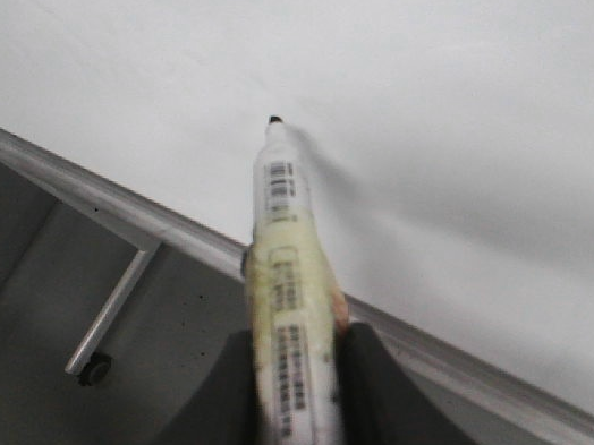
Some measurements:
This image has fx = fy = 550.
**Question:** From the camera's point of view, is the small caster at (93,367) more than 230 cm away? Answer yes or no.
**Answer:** no

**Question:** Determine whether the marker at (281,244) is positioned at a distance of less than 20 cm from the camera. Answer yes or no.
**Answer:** yes

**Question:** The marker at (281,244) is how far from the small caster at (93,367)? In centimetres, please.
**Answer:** Roughly 113.0 cm.

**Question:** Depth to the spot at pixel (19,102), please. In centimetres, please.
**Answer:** It's about 27.6 cm away.

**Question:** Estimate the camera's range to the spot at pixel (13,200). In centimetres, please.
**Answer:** Around 119.7 cm.

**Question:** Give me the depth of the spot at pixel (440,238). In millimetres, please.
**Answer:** I'd estimate 180 mm.

